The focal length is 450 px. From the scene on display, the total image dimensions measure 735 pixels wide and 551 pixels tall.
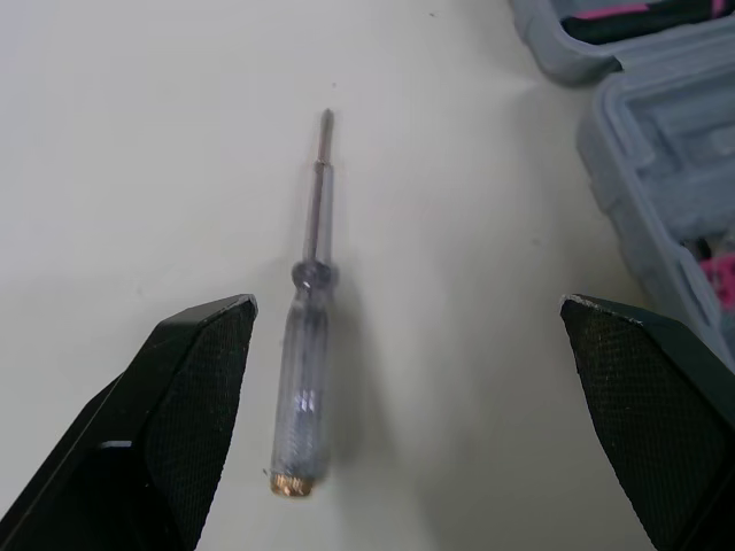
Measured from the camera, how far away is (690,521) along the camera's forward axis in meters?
0.061

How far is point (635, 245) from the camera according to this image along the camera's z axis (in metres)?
0.141

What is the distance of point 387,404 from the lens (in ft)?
0.461

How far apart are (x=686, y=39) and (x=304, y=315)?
0.547 feet

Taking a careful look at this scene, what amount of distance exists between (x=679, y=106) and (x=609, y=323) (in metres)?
0.126

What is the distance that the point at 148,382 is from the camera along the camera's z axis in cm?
6.1

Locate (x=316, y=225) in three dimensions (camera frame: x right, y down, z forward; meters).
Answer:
(-0.019, -0.017, 0.155)

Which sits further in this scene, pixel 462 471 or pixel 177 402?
pixel 462 471

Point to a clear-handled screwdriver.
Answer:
(308,366)

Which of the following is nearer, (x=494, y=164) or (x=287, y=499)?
(x=287, y=499)

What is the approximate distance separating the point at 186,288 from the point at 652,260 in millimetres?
148

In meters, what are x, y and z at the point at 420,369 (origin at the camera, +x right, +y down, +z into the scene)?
(0.015, 0.030, 0.144)

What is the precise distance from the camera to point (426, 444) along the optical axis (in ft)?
0.452

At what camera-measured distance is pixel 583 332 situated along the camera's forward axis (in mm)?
92

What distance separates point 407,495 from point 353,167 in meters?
0.110

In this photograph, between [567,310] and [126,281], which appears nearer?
[567,310]

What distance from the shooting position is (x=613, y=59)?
158 mm

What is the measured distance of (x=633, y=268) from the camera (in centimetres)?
14.4
